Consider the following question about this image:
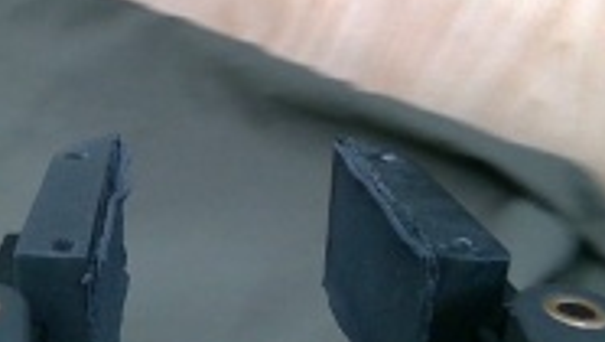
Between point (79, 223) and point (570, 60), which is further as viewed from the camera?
point (570, 60)

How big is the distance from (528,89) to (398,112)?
0.276 feet

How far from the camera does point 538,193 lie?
0.286 metres

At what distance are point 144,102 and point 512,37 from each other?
0.624 feet

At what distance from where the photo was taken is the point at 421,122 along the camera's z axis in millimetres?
282

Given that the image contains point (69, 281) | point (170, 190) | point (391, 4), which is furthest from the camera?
point (391, 4)

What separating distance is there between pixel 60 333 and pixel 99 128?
0.176 metres

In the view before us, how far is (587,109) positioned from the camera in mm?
340

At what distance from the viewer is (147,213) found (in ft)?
0.749

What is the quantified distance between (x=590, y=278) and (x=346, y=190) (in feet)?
0.673

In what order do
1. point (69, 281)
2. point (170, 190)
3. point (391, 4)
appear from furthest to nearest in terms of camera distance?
1. point (391, 4)
2. point (170, 190)
3. point (69, 281)

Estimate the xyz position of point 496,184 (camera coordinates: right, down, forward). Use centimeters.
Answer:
(7.1, 0.5, 28.6)

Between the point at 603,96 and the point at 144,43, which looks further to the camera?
the point at 603,96

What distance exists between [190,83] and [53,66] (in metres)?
0.050

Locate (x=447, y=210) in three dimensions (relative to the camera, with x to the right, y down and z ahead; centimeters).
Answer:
(1.6, 0.5, 8.8)

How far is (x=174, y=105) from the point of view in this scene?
25.1 cm

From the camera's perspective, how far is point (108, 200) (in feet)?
0.282

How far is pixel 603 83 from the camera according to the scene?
1.164 ft

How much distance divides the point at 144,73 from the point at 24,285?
19.2cm

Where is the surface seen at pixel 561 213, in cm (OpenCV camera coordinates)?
(9.4, 1.6, 28.8)

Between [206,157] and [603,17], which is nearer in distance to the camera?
[206,157]

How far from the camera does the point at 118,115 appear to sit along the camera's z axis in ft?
0.796

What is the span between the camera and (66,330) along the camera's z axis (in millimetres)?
71
